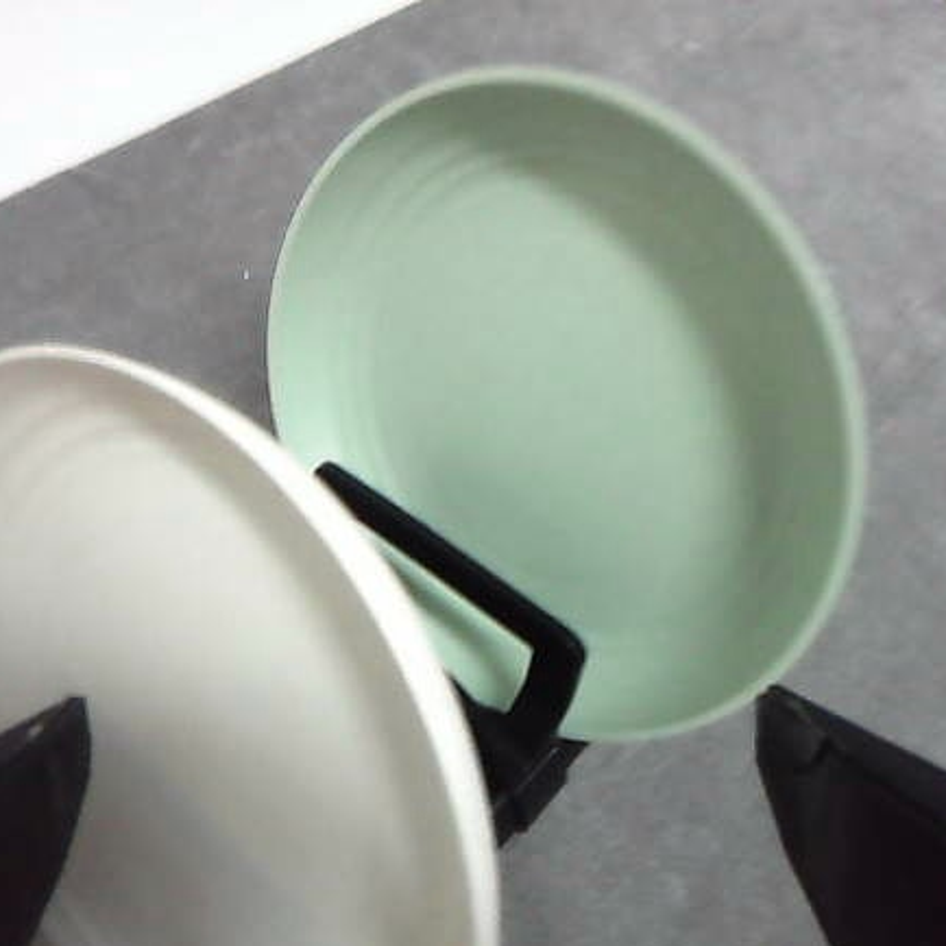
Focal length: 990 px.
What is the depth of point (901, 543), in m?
0.413
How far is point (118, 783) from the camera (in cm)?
24.3
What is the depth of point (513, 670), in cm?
32.9
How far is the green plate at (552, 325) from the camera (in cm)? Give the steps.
Real size ≈ 19.4 cm
Edges: (351, 137), (818, 622)
Size in pixels = √((818 − 351)² + (622 − 137)²) = 673 px
Depth = focal length × real size / size in pixels = 990 × 19.4 / 673 = 28.5 cm
